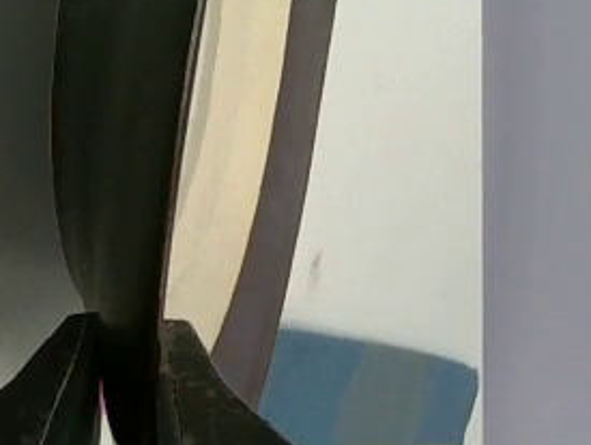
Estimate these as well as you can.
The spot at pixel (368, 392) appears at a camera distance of 19.3 in.
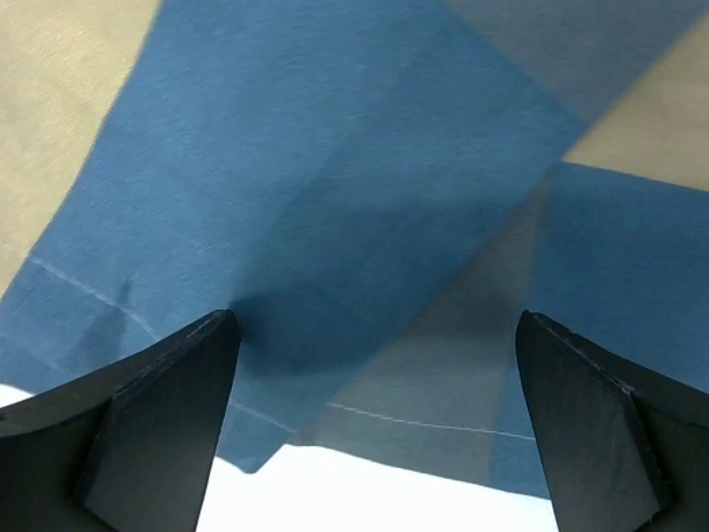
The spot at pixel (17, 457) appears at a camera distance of 2.5 in.
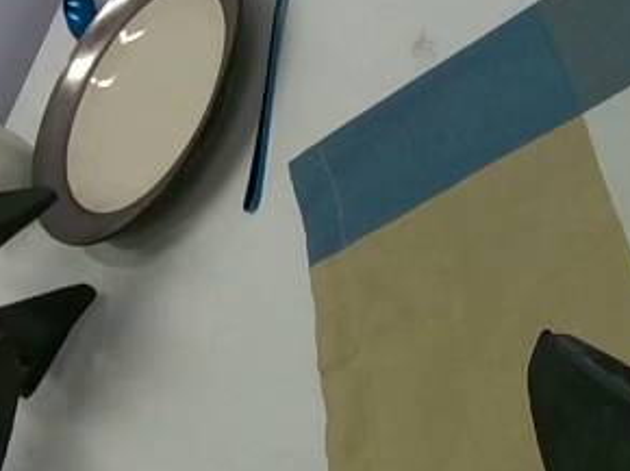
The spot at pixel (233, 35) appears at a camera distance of 20.5 in.
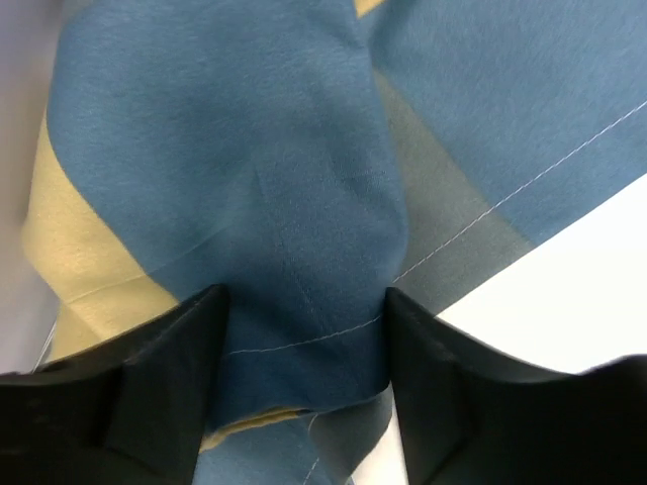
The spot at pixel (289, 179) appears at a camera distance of 5.4 in.
